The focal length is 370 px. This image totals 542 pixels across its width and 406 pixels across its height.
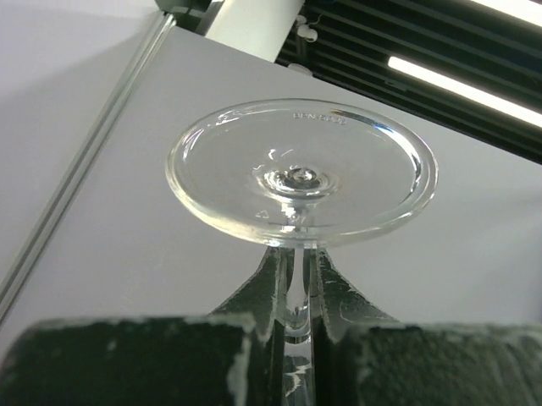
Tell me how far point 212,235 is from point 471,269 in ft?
1.746

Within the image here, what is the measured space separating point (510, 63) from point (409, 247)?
5.469 ft

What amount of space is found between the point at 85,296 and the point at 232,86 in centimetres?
53.6

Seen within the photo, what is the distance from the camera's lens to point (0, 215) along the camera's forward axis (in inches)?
28.13

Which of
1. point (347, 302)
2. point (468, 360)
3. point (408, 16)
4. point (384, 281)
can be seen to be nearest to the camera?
point (468, 360)

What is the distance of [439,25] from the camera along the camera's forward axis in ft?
6.129

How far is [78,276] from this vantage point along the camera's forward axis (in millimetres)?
789

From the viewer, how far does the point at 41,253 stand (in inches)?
31.73

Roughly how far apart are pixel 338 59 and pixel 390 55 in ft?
1.451

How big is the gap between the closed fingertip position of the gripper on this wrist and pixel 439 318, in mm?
661

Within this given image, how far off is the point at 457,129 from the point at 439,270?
7.204 feet

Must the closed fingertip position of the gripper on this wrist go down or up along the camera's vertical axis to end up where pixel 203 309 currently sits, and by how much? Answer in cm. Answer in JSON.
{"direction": "down", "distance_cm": 19.5}

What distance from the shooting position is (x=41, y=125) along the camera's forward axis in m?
0.714

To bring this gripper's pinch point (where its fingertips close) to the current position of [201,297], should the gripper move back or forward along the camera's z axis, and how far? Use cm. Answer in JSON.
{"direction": "forward", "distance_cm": 60.3}

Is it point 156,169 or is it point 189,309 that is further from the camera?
point 156,169

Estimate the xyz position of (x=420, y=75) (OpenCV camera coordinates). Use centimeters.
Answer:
(93.5, -79.8, 219.7)

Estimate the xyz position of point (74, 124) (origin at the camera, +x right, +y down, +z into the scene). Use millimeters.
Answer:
(-398, -160, 785)

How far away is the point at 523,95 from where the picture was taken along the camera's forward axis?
194.3 centimetres

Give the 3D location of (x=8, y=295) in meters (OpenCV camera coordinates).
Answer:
(-0.523, 0.186, 0.783)

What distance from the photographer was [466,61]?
77.14 inches

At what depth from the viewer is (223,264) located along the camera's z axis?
75.9cm

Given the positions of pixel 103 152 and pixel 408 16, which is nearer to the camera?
pixel 103 152

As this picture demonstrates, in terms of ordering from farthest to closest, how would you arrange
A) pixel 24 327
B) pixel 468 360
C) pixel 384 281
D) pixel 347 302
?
pixel 24 327 > pixel 384 281 > pixel 347 302 > pixel 468 360

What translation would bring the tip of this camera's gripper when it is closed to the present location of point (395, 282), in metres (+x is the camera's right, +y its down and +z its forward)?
(0.235, 0.140, 0.561)

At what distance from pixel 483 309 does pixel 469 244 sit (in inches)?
5.14

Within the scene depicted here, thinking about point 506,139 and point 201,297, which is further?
point 506,139

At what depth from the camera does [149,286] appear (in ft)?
2.522
